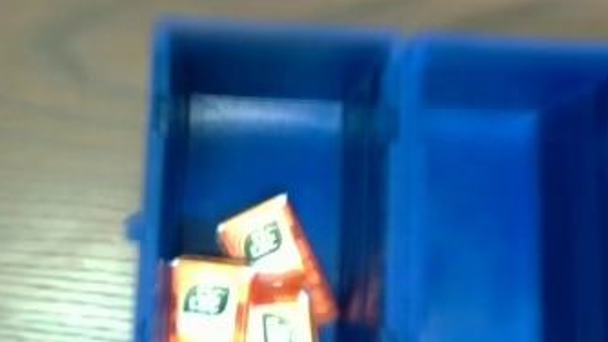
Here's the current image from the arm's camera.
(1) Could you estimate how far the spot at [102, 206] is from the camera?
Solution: approx. 11.5 in
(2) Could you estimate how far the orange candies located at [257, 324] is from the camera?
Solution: approx. 10.2 in
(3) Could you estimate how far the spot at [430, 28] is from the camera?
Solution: approx. 13.1 in
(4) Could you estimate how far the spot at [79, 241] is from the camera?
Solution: approx. 11.3 in
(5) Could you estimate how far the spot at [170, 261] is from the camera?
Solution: approx. 9.9 in
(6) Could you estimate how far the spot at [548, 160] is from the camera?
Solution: approx. 12.2 in
